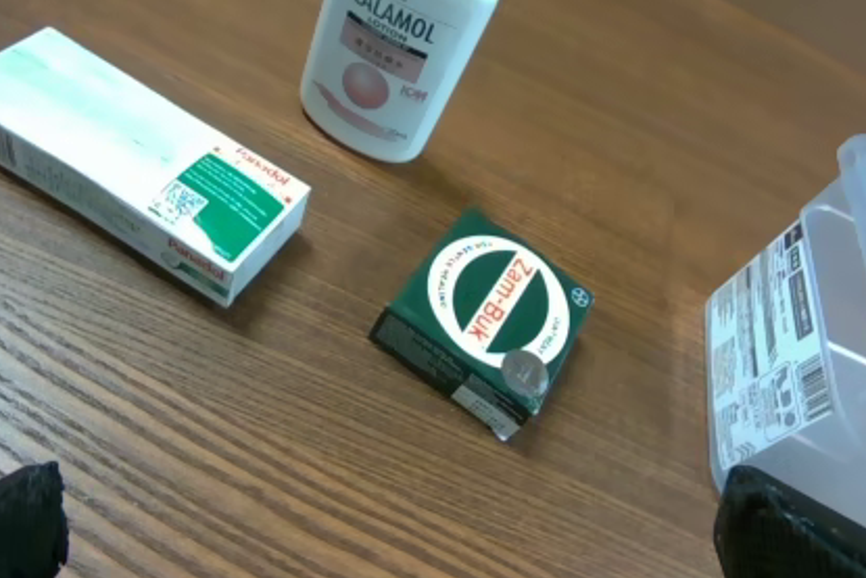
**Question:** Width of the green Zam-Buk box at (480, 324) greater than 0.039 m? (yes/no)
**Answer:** Yes.

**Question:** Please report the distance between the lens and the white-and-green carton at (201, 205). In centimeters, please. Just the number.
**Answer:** 22.6

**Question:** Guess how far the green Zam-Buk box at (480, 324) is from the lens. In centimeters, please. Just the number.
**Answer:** 24.0

